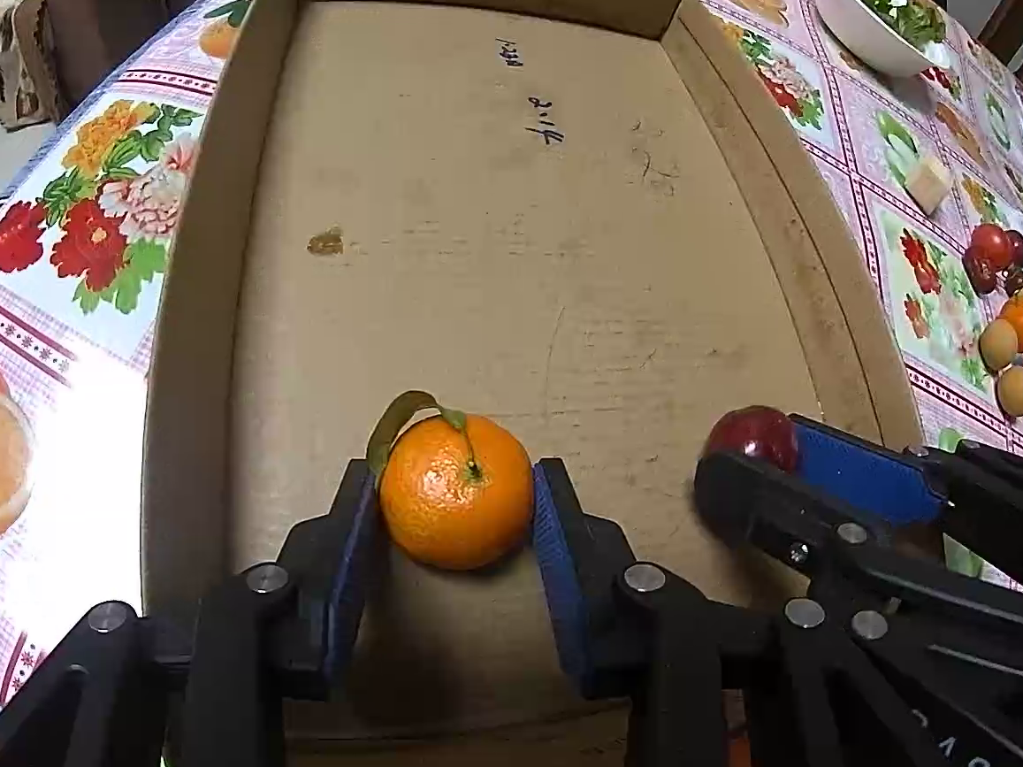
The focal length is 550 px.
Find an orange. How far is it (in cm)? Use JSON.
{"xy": [454, 507], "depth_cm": 10.1}
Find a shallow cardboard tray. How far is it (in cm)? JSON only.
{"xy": [481, 196], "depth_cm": 17.7}
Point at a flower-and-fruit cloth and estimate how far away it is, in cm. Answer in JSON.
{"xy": [64, 232], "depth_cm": 15.2}
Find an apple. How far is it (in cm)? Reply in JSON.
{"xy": [751, 431], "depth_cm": 13.0}
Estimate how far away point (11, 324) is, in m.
0.134
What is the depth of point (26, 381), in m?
0.128
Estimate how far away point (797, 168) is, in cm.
17.7
